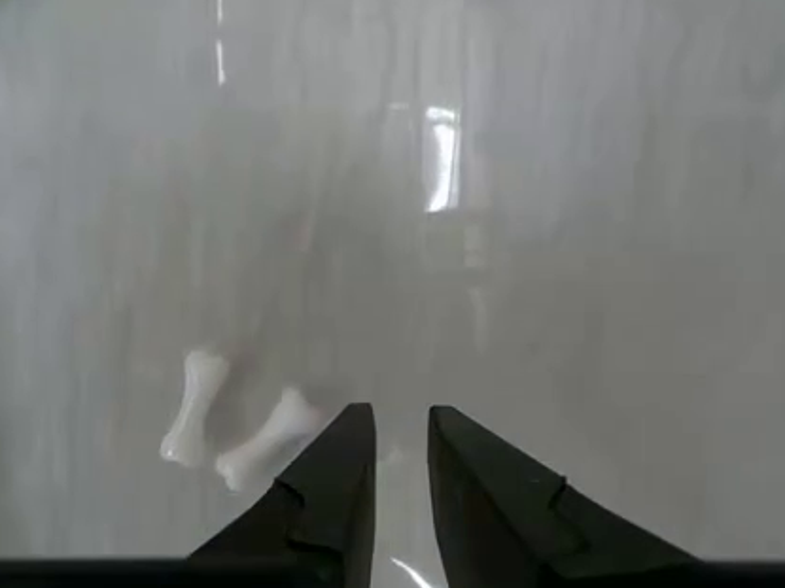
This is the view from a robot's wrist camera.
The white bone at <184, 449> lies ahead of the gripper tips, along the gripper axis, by 19 mm.
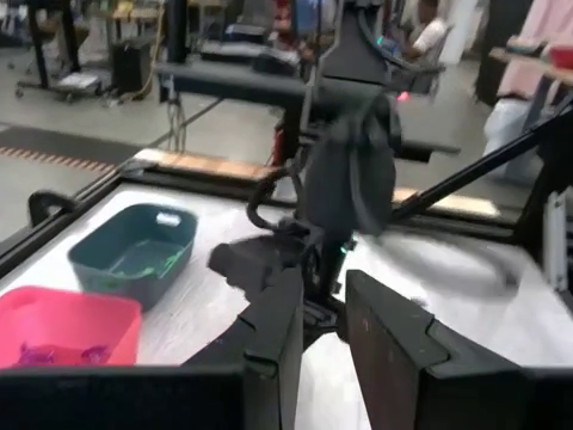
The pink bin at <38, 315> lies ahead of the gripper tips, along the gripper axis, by 215 mm.
